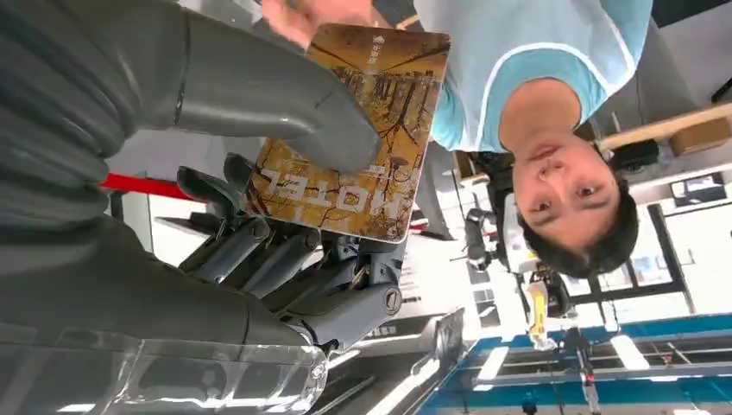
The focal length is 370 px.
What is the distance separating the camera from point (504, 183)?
1.834 meters

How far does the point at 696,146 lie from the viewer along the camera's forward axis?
208.6 centimetres

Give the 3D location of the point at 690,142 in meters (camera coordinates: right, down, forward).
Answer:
(1.837, -0.385, 2.092)

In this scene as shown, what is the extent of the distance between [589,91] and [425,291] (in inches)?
245.07

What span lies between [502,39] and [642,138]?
203.1 cm

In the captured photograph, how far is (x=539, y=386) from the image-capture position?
3854 mm

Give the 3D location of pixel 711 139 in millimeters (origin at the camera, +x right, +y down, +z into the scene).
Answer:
(1913, -392, 2050)

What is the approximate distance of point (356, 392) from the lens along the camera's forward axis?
17.769 ft

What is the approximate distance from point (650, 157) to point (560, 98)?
2.057 m

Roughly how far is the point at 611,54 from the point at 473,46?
223mm

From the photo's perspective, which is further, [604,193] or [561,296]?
[561,296]

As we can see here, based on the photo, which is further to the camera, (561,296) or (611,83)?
(561,296)

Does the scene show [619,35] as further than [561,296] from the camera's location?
No

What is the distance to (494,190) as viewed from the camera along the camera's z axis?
6.098 feet

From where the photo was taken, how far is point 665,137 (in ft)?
7.088

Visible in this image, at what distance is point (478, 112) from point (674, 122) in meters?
1.962

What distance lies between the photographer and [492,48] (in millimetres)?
659

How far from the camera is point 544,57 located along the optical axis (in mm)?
625

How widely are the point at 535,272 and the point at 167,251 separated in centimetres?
282.4

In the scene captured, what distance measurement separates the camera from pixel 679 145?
212.9 cm

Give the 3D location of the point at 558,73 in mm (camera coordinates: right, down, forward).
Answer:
(324, -230, 625)
